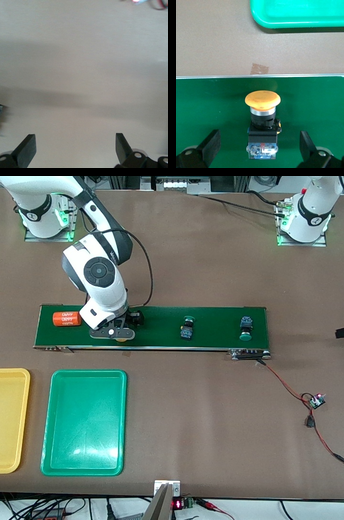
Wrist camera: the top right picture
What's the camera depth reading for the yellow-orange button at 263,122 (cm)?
14.6 cm.
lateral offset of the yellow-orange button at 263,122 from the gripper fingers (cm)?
Close to 0.3 cm to the right.
